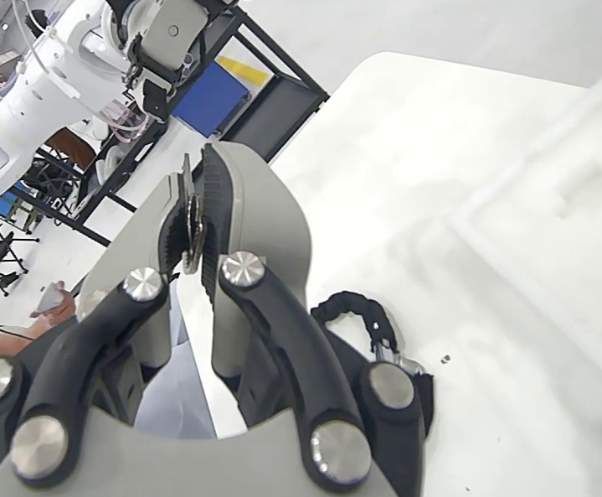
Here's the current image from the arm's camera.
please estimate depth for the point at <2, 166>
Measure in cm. 47.9 centimeters.
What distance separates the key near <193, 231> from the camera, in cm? 11.6 centimeters.
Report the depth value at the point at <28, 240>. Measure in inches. 159.7 inches.
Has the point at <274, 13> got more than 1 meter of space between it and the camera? Yes.
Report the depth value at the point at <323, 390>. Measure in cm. 7.2 centimeters.
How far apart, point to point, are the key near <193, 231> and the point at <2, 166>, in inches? 21.3 inches.
